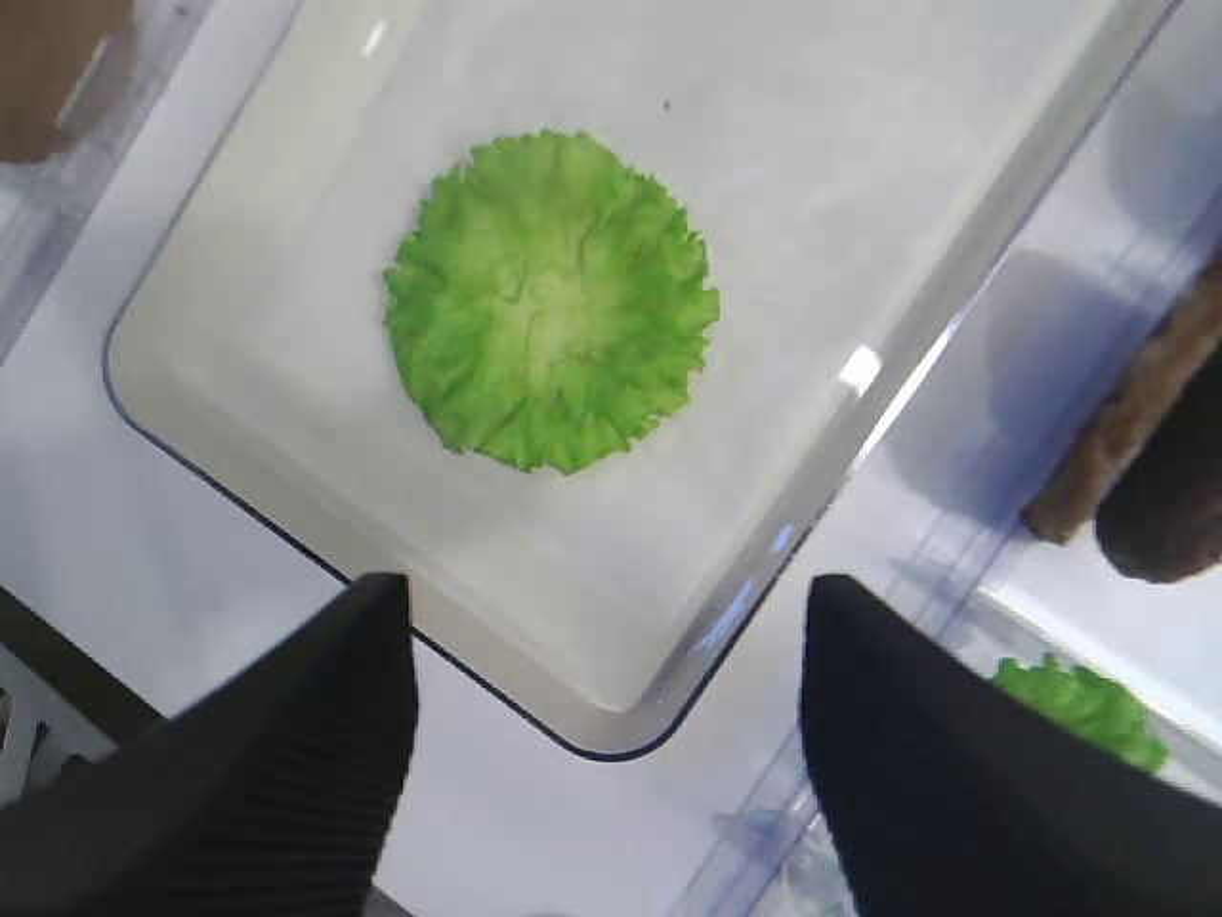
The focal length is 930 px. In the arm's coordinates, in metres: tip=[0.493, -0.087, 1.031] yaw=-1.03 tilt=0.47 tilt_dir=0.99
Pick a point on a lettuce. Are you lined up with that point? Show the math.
Lettuce: pixel (554, 304)
Going straight down, the gripper lands at: (737, 523)
Error right in the picture ≈ -0.061 m
Error up in the picture ≈ 0.077 m
Picture right, in the arm's axes = (cos(yaw), sin(yaw)) = (cos(-1.03), sin(-1.03)) = (0.515, -0.857)
Picture up, in the arm's axes = (-sin(yaw), cos(yaw)) = (0.857, 0.515)
Move = error right · picture right + error up · picture up = -0.061 · (0.515, -0.857) + 0.077 · (0.857, 0.515) = (0.035, 0.092) m
New position = tip + move = (0.493, -0.087) + (0.035, 0.092) = (0.528, 0.005) m
Distance to move = √(0.035² + 0.092²) = 0.098 m
Lined up (within 0.02 m)? 0.098 ≥ 0.02, so no
